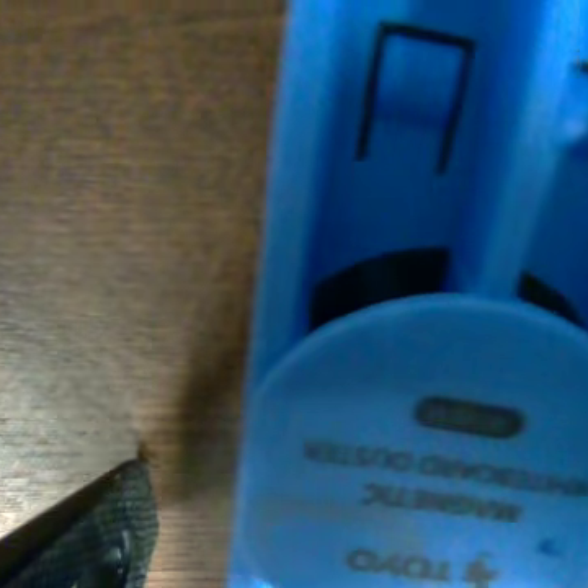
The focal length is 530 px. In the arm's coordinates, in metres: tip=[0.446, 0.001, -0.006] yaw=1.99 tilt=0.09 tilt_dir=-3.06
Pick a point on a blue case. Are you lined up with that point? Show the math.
Blue case: at (531, 147)
Spot straight below the gripper: (364, 476)
Error right in the image ≈ 0.017 m
Error up in the image ≈ 0.060 m
Image right, in the arm's axes = (cos(yaw), sin(yaw)) = (cos(1.99), sin(1.99)) = (-0.407, 0.913)
Image up, in the arm's axes = (-sin(yaw), cos(yaw)) = (-0.913, -0.407)
Move = error right × image right + error up × image up = 0.017 × (-0.407, 0.913) + 0.060 × (-0.913, -0.407) = (-0.062, -0.009) m
Target = tip + move = (0.446, 0.001) + (-0.062, -0.009) = (0.384, -0.008) m
Length of the move = √((-0.062)² + (-0.009)²) = 0.063 m
Lined up (within 0.02 m)? 0.063 ≥ 0.02, so no
